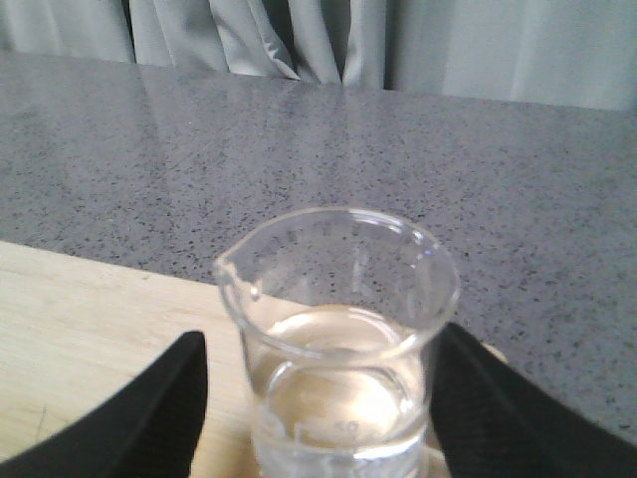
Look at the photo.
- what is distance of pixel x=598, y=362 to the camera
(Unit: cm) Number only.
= 17.8
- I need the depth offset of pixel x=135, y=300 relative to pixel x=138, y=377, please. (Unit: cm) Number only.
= 9.6
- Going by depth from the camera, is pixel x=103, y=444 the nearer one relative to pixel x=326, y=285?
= yes
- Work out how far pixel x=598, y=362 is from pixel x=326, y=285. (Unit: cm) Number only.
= 10.9
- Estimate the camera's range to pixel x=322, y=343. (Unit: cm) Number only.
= 11.7
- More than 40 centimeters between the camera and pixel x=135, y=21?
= yes
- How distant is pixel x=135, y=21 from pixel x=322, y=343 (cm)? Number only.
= 51.9
